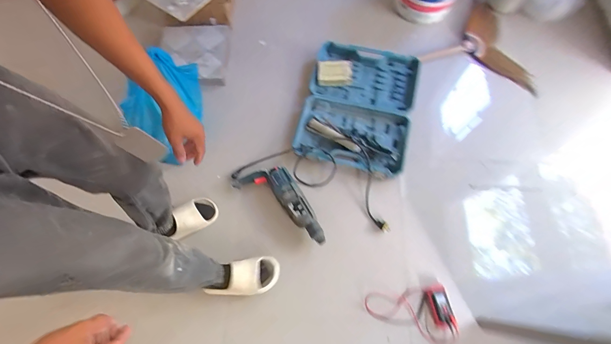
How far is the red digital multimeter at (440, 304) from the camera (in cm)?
95.5
